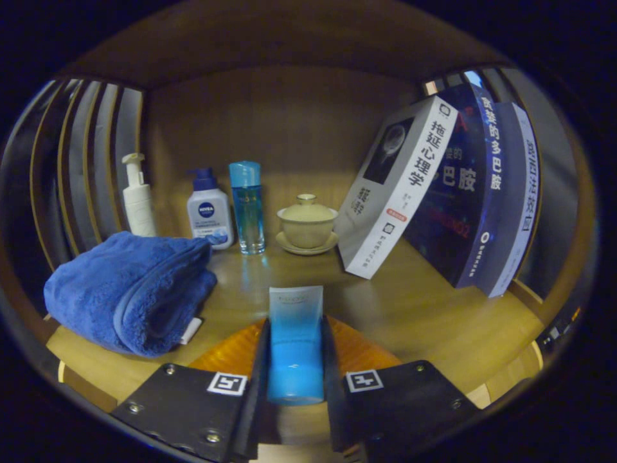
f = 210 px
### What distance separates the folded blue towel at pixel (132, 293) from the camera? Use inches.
3.5

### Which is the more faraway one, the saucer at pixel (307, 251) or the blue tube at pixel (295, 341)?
saucer

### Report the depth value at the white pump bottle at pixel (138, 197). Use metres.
0.215

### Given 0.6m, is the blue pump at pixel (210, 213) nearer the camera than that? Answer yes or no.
yes

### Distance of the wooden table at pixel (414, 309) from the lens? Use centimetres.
16.2

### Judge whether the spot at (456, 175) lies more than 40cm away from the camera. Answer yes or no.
no

